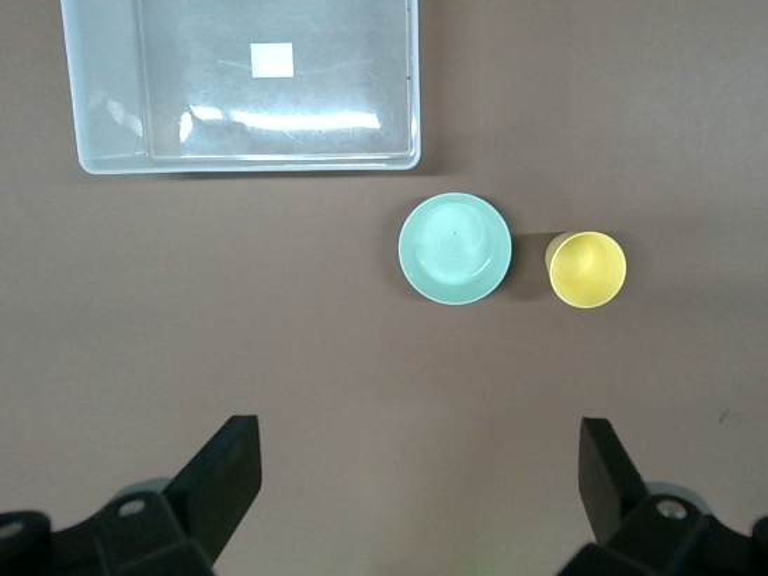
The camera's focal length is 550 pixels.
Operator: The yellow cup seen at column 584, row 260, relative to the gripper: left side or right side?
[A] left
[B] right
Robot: B
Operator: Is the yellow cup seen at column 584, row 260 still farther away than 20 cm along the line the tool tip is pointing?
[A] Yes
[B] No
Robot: A
